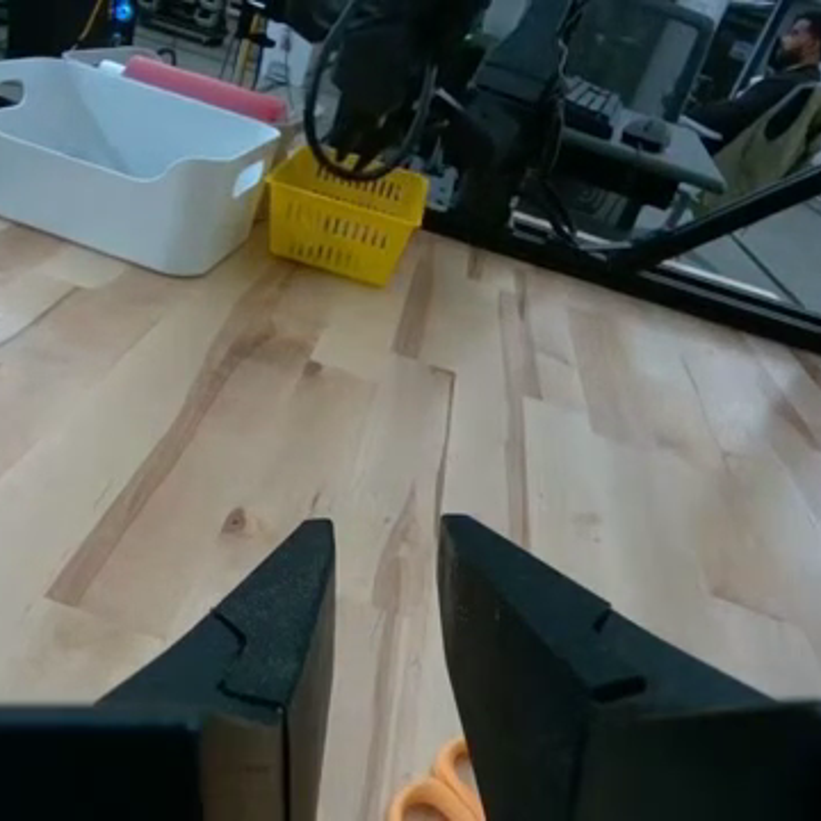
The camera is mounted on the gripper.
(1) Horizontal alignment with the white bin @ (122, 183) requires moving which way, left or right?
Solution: left
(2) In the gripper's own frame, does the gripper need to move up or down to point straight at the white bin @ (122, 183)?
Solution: up
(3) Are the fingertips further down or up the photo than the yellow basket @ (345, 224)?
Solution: down
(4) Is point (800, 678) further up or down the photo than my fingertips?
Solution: down
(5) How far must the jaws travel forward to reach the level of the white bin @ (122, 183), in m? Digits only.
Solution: 0.376
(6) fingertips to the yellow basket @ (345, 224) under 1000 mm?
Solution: yes
